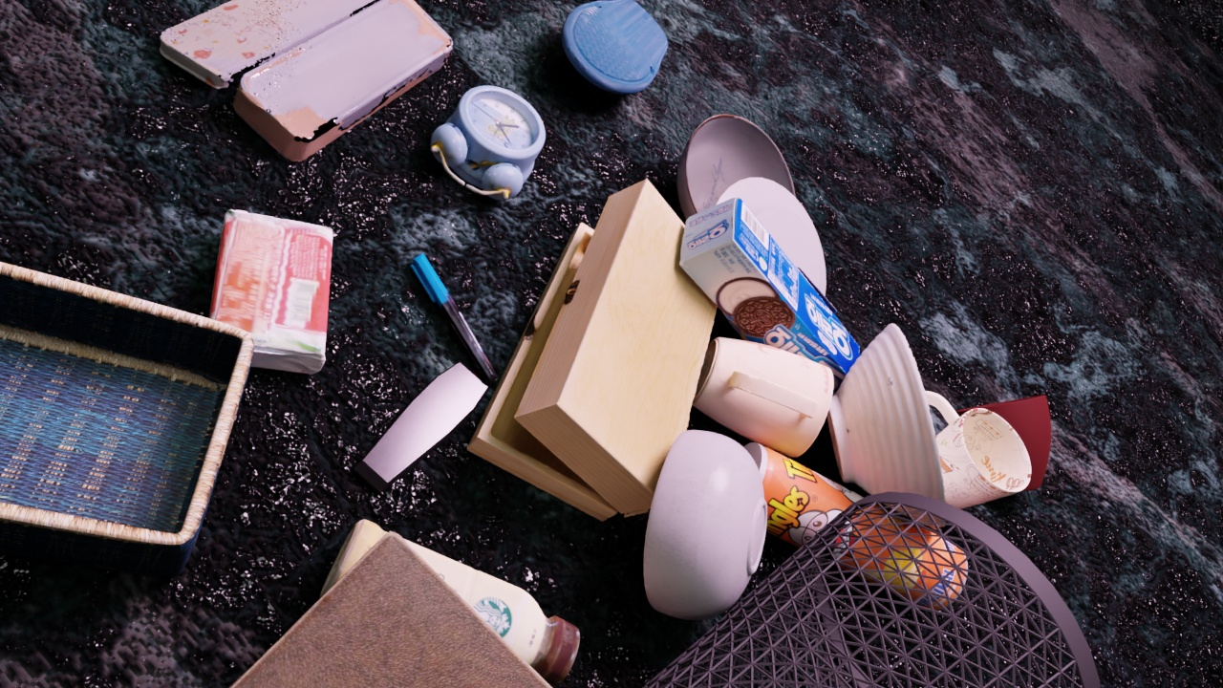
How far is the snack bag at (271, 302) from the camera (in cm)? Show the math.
Edge pixels: (271, 216), (271, 369)
True size ~ 10.9 cm
Size in the image = 369 - 216 = 153 px
Focal length ~ 880 px
Depth = focal length * true size / size in the image = 880 * 10.9 / 153 = 62.7 cm
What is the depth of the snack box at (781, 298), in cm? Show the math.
Edge pixels: (699, 212), (841, 377)
True size ~ 19.3 cm
Size in the image = sqrt((841 - 699)**2 + (377 - 212)**2) = 218 px
Depth = focal length * true size / size in the image = 880 * 19.3 / 218 = 77.9 cm
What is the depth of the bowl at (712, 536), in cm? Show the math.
Edge pixels: (719, 433), (684, 619)
True size ~ 13.6 cm
Size in the image = sqrt((719 - 684)**2 + (619 - 433)**2) = 189 px
Depth = focal length * true size / size in the image = 880 * 13.6 / 189 = 63.3 cm
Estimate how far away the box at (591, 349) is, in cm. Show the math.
Edge pixels: (673, 209), (537, 488)
True size ~ 25.3 cm
Size in the image = sqrt((673 - 537)**2 + (488 - 209)**2) = 310 px
Depth = focal length * true size / size in the image = 880 * 25.3 / 310 = 71.8 cm
